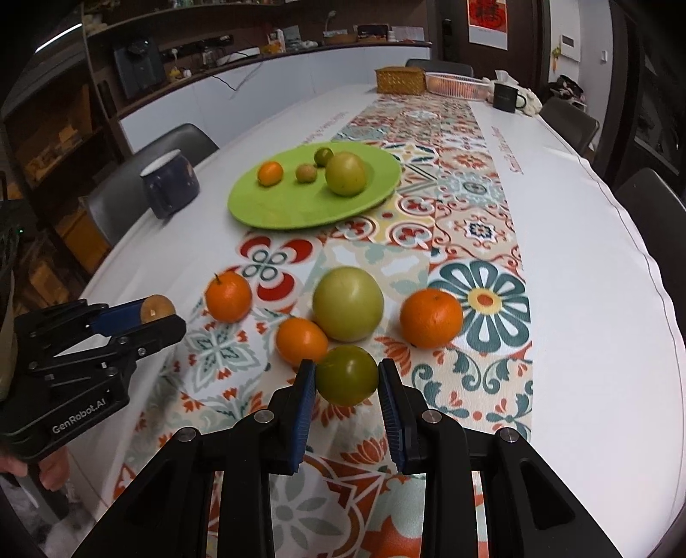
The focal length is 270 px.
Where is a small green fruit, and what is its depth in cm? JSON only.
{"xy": [347, 382], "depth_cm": 11.2}
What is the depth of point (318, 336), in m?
0.162
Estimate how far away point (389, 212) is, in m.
0.268
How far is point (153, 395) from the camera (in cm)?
16.8
